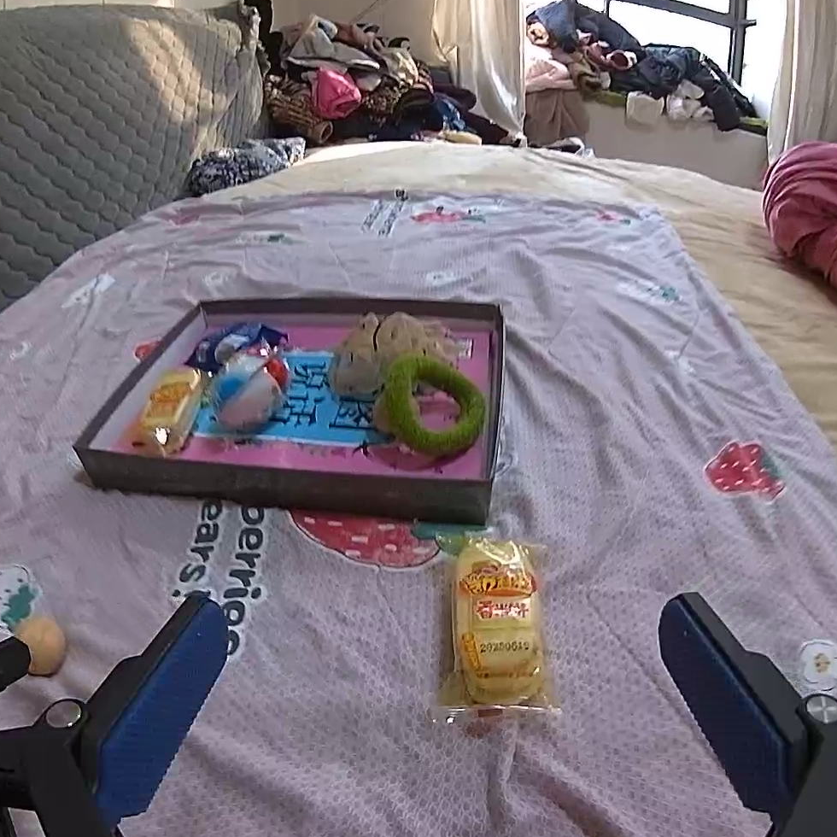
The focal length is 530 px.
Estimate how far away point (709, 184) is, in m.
1.222
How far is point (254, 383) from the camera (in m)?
0.341
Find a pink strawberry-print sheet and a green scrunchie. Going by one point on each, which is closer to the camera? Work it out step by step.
Pink strawberry-print sheet: at (316, 820), depth: about 16.6 cm
Green scrunchie: at (406, 372), depth: about 34.0 cm
Depths: 16.6 < 34.0
Closer to the camera: pink strawberry-print sheet
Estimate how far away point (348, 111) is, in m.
1.472
